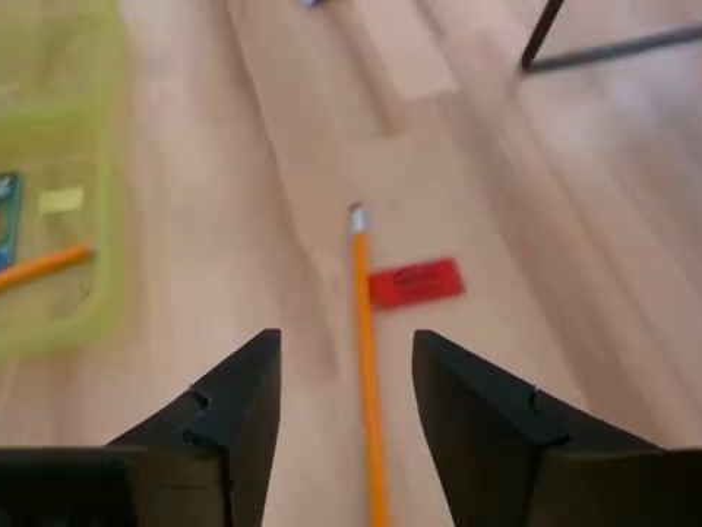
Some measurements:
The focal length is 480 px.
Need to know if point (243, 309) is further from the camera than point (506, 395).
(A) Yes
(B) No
(A) Yes
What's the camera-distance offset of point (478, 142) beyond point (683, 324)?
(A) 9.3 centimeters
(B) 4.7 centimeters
(B) 4.7 centimeters
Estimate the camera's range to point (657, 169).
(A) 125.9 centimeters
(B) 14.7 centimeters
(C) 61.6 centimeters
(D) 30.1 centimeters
(D) 30.1 centimeters
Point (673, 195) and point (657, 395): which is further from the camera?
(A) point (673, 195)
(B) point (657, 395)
(A) point (673, 195)
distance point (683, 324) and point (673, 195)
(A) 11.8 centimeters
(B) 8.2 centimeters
(B) 8.2 centimeters
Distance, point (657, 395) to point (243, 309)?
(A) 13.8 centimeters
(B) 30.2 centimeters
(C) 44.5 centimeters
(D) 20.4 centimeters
(D) 20.4 centimeters
